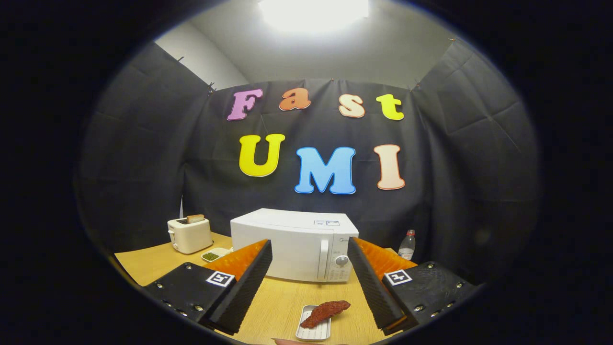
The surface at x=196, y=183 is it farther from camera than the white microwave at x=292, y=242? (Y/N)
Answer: Y
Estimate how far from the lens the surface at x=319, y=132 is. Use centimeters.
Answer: approximately 92.5 cm
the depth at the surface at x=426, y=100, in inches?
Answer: approximately 30.2 in
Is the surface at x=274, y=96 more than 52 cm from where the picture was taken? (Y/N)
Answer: Y
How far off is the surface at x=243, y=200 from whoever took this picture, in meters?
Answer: approximately 0.872 m
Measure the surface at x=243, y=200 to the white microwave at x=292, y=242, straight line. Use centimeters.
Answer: approximately 58.5 cm
